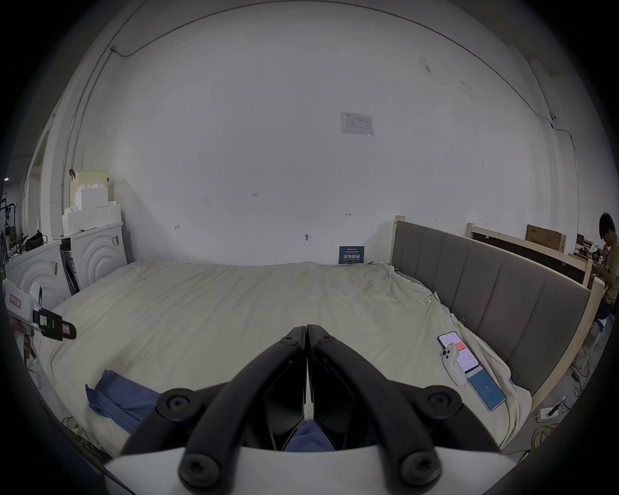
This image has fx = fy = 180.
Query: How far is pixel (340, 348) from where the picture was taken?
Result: 0.077 meters.
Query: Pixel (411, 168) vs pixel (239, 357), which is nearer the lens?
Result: Pixel (239, 357).
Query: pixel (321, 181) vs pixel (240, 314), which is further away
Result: Pixel (321, 181).
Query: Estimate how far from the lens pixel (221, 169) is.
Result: 1.073 meters.
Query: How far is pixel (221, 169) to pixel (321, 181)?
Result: 0.679 meters.
